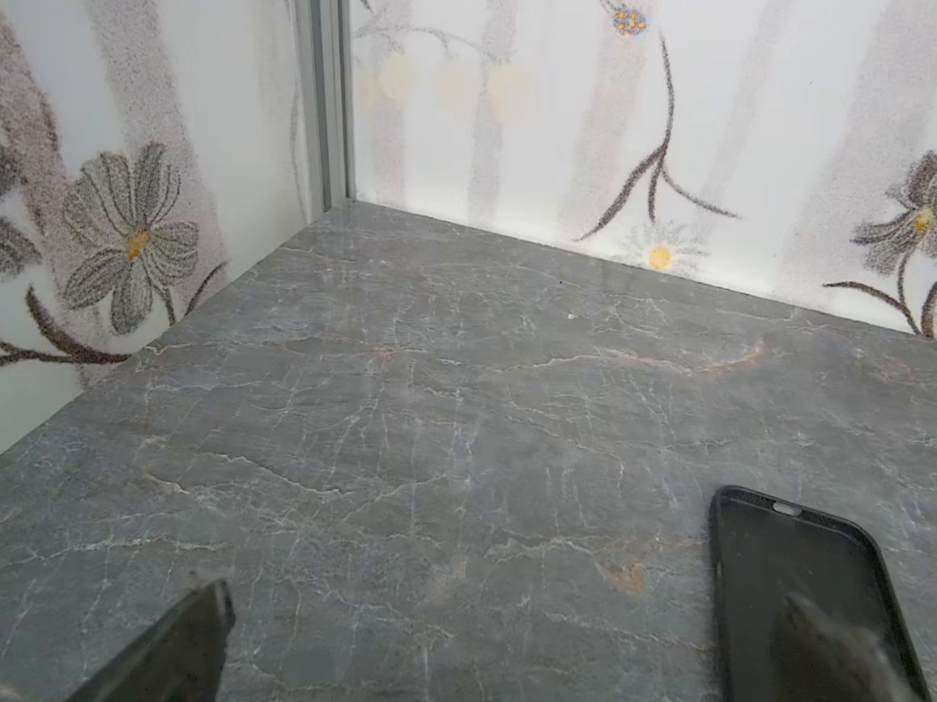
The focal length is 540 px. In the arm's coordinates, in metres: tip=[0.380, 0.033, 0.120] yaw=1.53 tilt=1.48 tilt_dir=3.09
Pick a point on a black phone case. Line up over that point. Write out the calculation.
Black phone case: at (783, 546)
Spot straight below the gripper: below the image
Error right in the image ≈ 0.148 m
Error up in the image ≈ 0.103 m
Image right, in the arm's axes = (cos(yaw), sin(yaw)) = (cos(1.53), sin(1.53)) = (0.041, 0.999)
Image up, in the arm's axes = (-sin(yaw), cos(yaw)) = (-0.999, 0.041)
Move = error right * image right + error up * image up = 0.148 * (0.041, 0.999) + 0.103 * (-0.999, 0.041) = (-0.097, 0.152) m
Goal = tip + move = (0.380, 0.033) + (-0.097, 0.152) = (0.283, 0.185) m
Length of the move = sqrt((-0.097)^2 + 0.152^2) = 0.180 m
Lined up before moving (within 0.02 m)? 0.180 >= 0.02, so no
